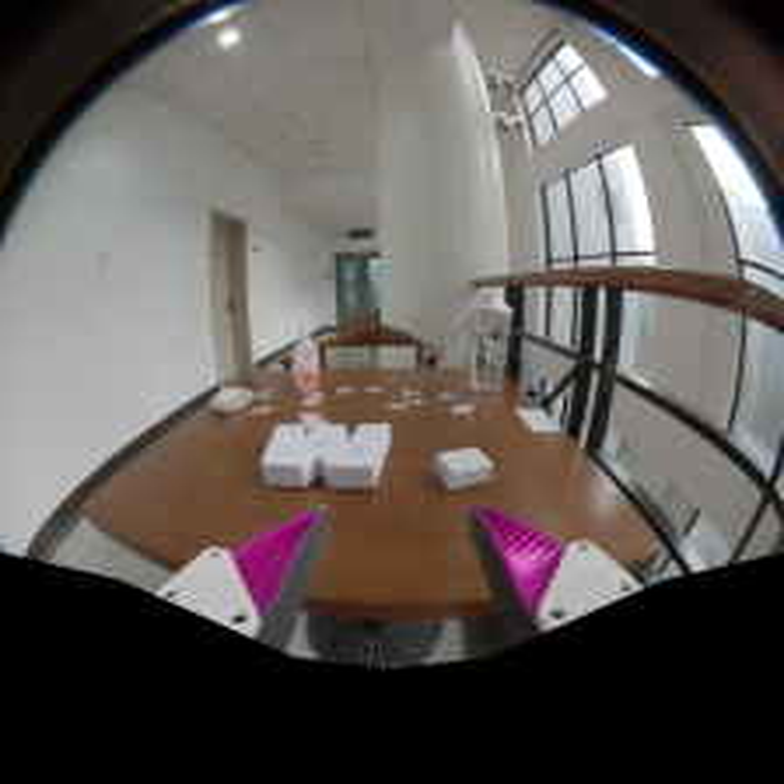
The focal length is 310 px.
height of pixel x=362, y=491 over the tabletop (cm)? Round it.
0 cm.
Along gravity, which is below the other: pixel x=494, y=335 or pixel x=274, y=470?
Pixel x=274, y=470.
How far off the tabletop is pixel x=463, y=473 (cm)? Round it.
2 cm.
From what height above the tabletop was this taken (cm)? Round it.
21 cm.
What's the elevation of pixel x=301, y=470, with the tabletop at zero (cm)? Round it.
3 cm.
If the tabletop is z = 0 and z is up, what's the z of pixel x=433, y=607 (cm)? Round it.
0 cm.
